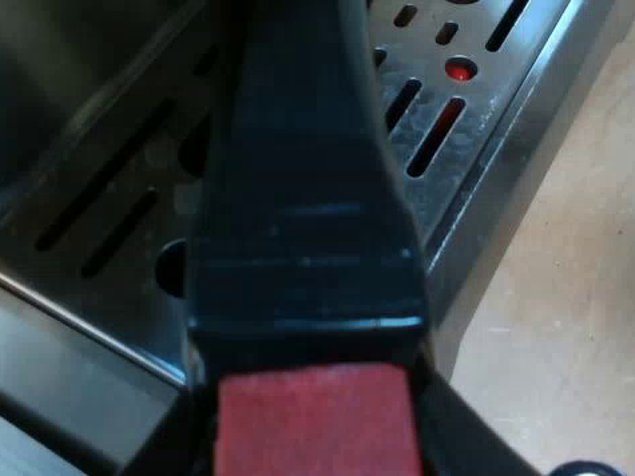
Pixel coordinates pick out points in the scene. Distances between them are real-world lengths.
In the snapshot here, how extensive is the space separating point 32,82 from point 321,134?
6.06 inches

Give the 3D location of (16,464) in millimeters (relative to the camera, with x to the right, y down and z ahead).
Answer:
(-74, 56, 199)

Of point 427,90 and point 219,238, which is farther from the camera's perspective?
point 427,90

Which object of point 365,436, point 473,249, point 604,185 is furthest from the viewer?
point 604,185

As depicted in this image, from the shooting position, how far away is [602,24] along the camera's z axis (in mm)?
301

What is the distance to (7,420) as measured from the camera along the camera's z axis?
0.206 metres

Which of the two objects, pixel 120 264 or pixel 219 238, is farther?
pixel 120 264

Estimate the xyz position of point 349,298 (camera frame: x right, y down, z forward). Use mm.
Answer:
(3, 6, 84)

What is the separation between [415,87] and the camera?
0.906 ft

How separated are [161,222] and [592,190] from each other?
0.175 meters

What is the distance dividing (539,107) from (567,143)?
0.064 meters

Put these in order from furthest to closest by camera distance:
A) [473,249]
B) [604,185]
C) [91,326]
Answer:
[604,185], [473,249], [91,326]

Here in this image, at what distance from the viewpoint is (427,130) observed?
0.859 ft

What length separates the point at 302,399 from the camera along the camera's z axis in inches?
3.19

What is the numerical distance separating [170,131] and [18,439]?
0.337ft

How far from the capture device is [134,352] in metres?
0.212

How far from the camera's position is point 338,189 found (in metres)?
0.091

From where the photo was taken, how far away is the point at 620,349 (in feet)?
0.931

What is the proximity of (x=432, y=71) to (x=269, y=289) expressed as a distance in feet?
0.677

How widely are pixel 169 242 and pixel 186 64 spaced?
0.071 metres

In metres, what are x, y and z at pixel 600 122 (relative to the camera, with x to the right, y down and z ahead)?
(0.116, -0.047, 0.339)

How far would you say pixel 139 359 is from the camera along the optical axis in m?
0.211

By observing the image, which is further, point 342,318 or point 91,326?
point 91,326
